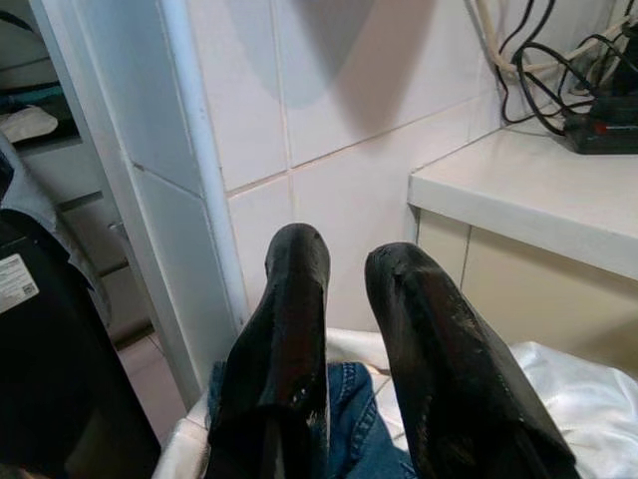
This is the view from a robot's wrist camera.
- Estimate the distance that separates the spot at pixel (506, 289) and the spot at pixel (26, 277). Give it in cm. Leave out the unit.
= 48.0
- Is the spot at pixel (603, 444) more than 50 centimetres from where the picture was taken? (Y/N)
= N.
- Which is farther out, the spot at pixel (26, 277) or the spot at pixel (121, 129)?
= spot at pixel (26, 277)
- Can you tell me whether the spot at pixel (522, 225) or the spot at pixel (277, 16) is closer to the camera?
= spot at pixel (277, 16)
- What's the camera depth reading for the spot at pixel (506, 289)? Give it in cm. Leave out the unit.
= 40.5
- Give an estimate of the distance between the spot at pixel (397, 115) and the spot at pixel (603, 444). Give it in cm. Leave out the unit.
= 30.5
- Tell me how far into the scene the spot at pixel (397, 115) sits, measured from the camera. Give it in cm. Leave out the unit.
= 36.4
